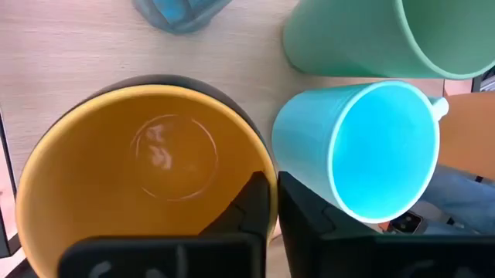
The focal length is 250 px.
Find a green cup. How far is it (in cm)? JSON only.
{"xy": [360, 49], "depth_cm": 12.9}
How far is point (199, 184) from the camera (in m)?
0.154
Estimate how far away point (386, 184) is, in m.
0.178
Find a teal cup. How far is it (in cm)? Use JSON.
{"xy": [356, 133], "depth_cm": 21.3}
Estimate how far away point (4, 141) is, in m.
0.154
